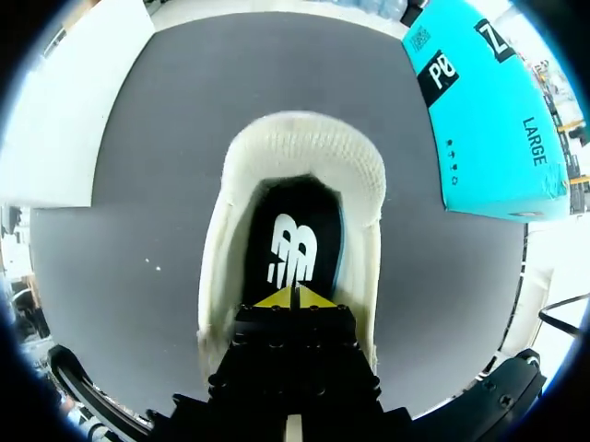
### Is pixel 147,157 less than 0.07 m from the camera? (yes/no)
no

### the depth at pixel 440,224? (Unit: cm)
approximately 17.3 cm

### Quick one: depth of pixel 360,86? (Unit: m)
approximately 0.169 m

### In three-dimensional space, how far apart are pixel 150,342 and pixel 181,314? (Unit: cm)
approximately 7.2 cm

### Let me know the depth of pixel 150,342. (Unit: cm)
approximately 13.7 cm

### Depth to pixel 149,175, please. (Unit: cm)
approximately 14.4 cm

